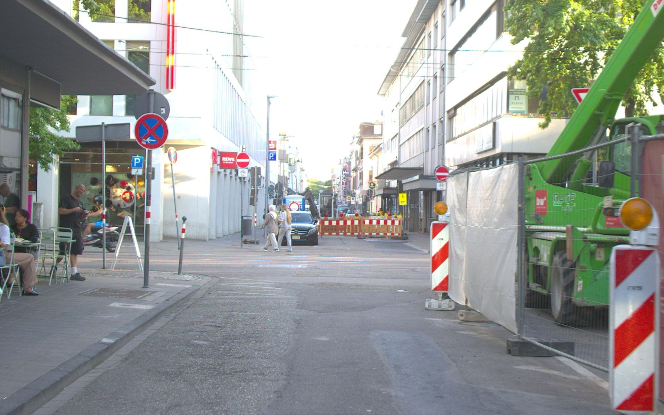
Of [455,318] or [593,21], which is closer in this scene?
[455,318]

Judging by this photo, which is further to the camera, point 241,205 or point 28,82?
point 241,205

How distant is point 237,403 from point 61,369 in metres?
2.19

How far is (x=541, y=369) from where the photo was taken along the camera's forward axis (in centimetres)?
1108

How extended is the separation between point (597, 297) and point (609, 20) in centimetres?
2555

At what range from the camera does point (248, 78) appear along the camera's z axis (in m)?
66.8

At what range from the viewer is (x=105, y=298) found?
56.9 feet

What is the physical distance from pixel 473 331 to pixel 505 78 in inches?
1341

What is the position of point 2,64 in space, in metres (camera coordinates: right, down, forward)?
(-4.74, -2.00, 17.16)

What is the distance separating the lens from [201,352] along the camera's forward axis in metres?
12.3

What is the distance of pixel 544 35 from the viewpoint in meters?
44.6

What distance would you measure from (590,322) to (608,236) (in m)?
1.37

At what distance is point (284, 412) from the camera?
28.3ft

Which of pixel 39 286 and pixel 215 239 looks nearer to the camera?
pixel 39 286

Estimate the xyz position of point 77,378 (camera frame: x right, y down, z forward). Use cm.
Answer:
(-215, 148, 1008)

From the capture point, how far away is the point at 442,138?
72.1 metres

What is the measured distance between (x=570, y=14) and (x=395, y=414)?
30.3 m

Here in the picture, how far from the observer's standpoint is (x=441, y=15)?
73.4 metres

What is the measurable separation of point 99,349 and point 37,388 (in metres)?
2.55

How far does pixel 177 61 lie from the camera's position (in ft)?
142

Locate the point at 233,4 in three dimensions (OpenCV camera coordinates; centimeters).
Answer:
(-440, -910, 5450)

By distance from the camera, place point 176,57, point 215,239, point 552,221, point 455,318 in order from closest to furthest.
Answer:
point 455,318
point 552,221
point 176,57
point 215,239

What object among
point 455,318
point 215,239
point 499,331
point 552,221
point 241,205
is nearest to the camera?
point 499,331
